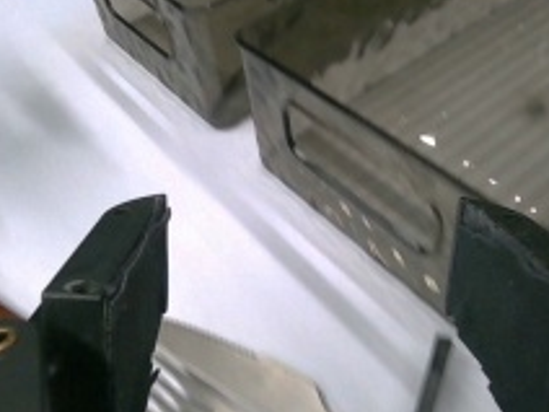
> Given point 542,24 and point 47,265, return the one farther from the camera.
point 542,24
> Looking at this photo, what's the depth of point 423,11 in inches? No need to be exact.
12 inches
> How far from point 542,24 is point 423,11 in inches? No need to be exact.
3 inches
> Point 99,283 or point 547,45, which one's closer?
point 99,283
